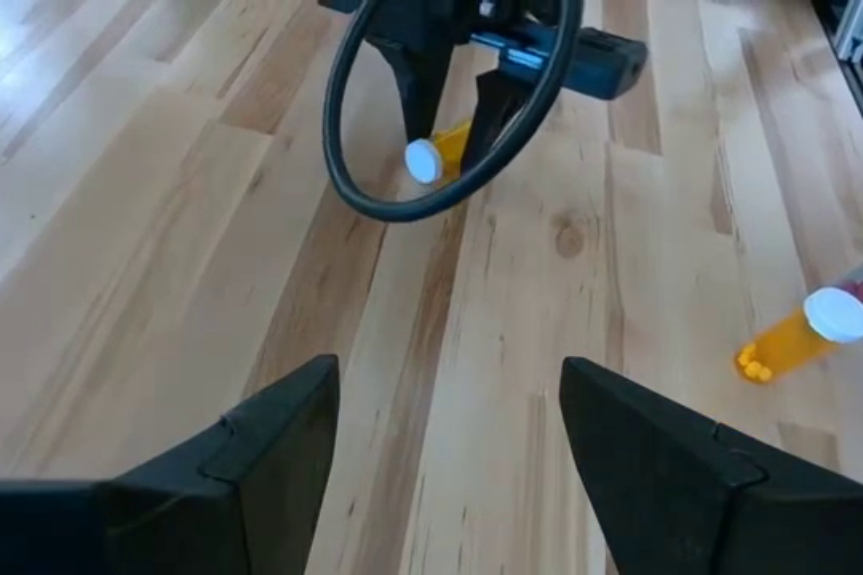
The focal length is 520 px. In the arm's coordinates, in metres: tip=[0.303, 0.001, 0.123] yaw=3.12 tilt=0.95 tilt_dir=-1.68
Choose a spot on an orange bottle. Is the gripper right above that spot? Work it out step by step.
Orange bottle: at (830, 325)
Going straight down, the gripper lands at: (397, 514)
Offset right in the picture ≈ 0.192 m
Offset up in the picture ≈ 0.074 m
Picture right, in the arm's axes = (cos(yaw), sin(yaw)) = (cos(3.12), sin(3.12)) = (-1.000, 0.022)
Picture up, in the arm's axes = (-sin(yaw), cos(yaw)) = (-0.022, -1.000)
Move = offset right × picture right + offset up × picture up = 0.192 × (-1.000, 0.022) + 0.074 × (-0.022, -1.000) = (-0.194, -0.070) m
New position = tip + move = (0.303, 0.001) + (-0.194, -0.070) = (0.109, -0.069) m
Length of the move = √((-0.194)² + (-0.070)²) = 0.206 m
Lined up (within 0.02 m)? 0.206 ≥ 0.02, so no
